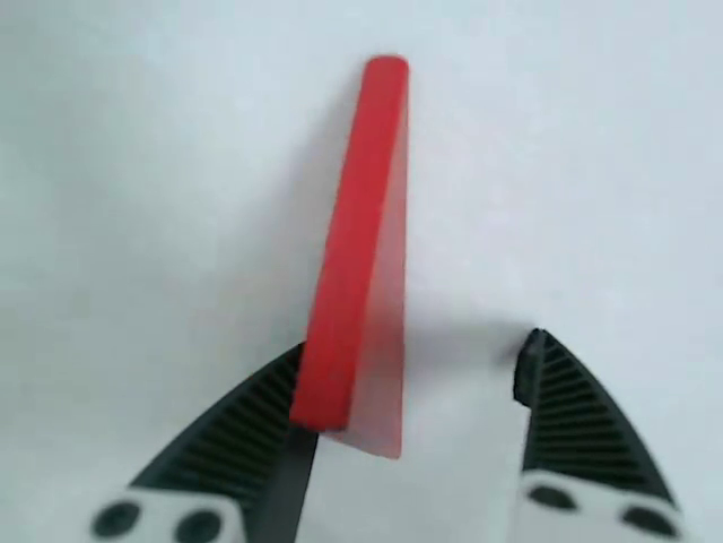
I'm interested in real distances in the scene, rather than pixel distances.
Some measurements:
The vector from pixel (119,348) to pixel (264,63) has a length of 8.0 centimeters.
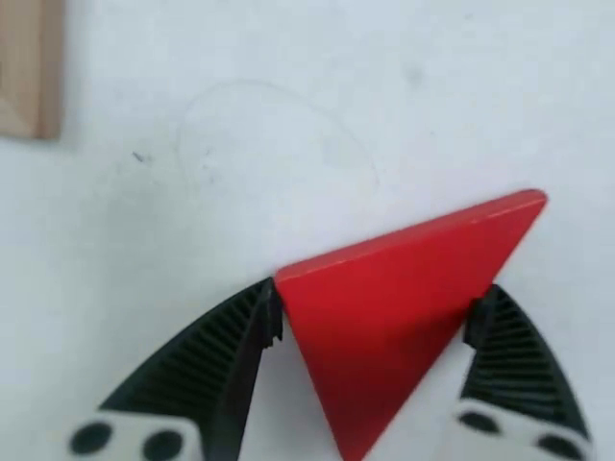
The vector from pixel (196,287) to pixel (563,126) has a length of 11.3 centimeters.
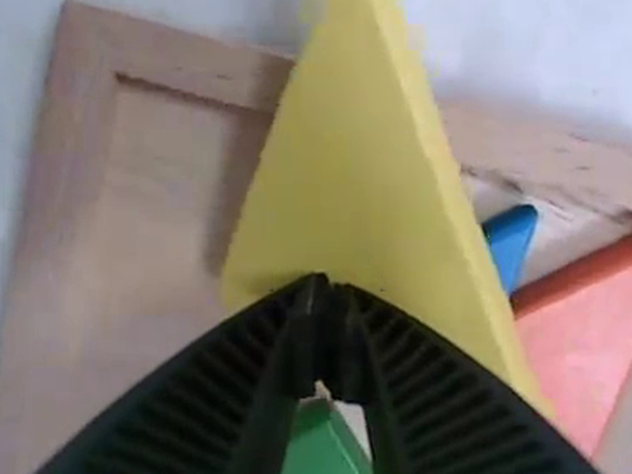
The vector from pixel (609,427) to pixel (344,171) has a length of 6.9 centimeters.
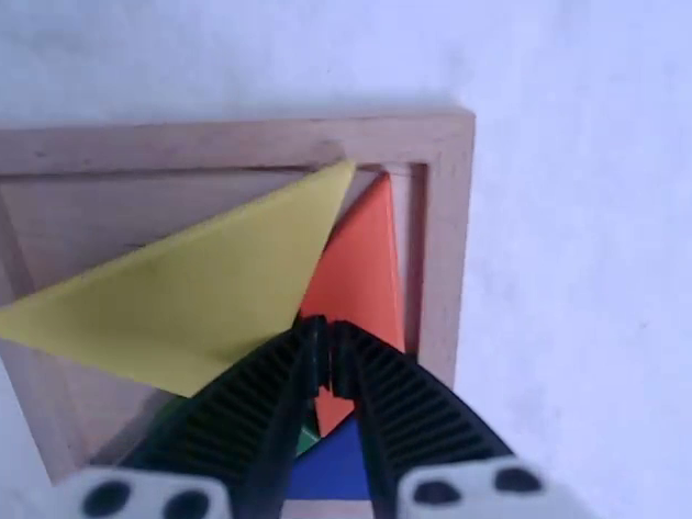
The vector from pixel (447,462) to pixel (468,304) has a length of 5.3 centimeters.
